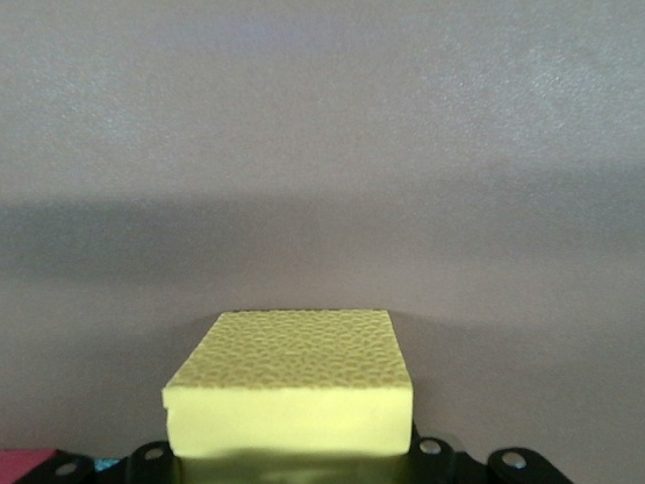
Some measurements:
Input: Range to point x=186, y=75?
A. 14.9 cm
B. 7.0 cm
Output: A
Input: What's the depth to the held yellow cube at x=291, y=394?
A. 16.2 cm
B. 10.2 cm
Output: B
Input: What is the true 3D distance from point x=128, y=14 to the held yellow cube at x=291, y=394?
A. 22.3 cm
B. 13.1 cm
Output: B
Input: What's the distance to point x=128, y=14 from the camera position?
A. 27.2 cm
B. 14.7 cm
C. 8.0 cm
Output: B
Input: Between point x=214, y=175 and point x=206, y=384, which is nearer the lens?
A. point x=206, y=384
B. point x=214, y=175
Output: A
